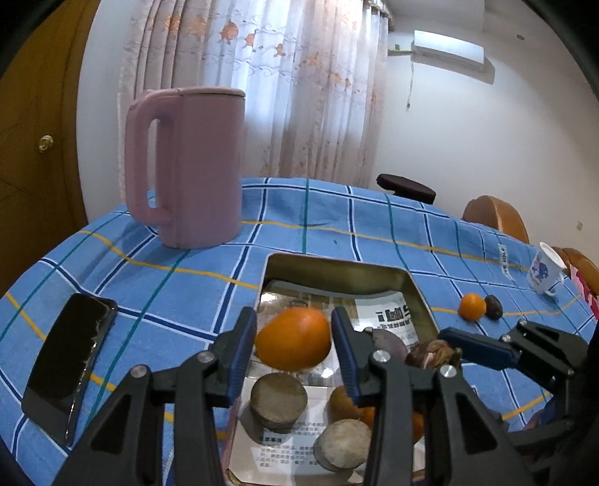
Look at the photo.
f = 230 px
What distance is the point at <260, 112> from the camera at?
approx. 1.005 m
how far the point at <158, 184> from the point at <254, 261>
approx. 0.164 m
From the camera's point of view, is the point at <350, 211> or the point at <376, 183> farther away?
the point at <376, 183>
how far the point at <350, 211> from the point at <284, 196>
approx. 0.119 m
Where along the depth axis is the point at <284, 196>, counting from the camera?
approx. 0.396 m
I'd like the distance from the camera to the point at <254, 261>.
approx. 0.280 m
